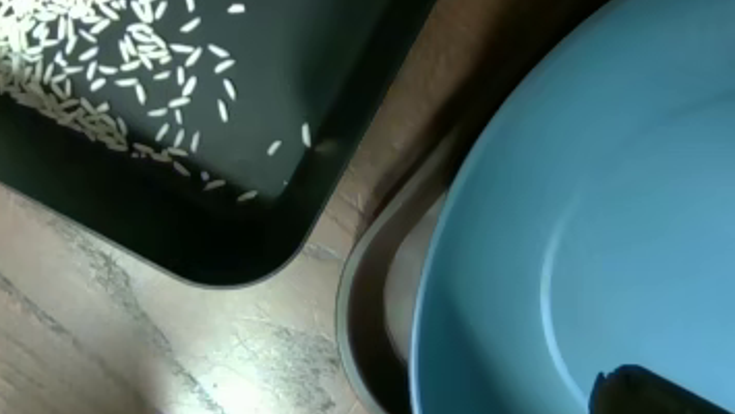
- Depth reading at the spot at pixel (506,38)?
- 7.6 inches.
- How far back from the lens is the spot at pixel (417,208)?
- 8.0 inches.
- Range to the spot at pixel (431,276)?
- 6.7 inches.
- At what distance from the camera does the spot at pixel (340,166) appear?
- 7.2 inches.
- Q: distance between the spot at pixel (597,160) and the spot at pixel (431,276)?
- 2.5 inches.
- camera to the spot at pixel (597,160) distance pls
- 7.7 inches.
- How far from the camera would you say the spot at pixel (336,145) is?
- 7.6 inches.
